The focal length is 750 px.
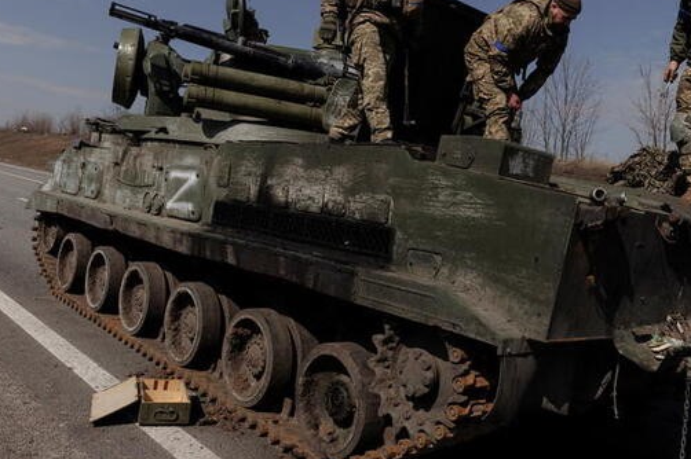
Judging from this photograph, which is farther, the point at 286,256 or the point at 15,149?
the point at 15,149

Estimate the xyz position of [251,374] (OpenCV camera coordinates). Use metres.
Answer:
(-0.64, 0.99, 5.24)

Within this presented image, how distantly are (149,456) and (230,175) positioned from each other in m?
2.06

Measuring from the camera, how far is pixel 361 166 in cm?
431

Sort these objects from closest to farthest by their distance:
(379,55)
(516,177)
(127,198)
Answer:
(516,177), (379,55), (127,198)

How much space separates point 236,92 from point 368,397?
3.36 metres

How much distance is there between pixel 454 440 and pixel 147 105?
17.8 feet

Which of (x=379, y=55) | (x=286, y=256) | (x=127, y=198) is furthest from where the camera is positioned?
(x=127, y=198)

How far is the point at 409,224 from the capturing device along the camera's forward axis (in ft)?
12.9

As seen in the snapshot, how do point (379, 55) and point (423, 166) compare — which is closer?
point (423, 166)

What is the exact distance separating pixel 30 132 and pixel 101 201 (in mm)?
58764

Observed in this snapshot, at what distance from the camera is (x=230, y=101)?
633cm

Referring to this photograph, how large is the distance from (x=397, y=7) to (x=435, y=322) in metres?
2.97

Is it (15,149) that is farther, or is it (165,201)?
(15,149)

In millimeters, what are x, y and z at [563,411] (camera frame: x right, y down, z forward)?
(1087, 908, 3706)

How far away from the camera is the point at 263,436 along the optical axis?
188 inches

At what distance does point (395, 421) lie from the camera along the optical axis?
3837 millimetres

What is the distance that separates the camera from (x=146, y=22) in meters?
7.04

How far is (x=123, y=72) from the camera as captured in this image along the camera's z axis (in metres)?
7.79

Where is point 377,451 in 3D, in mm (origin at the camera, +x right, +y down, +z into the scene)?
(169, 1132, 3884)

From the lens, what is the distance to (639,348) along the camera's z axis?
11.9ft

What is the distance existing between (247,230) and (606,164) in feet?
69.5

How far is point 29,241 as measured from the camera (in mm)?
12448
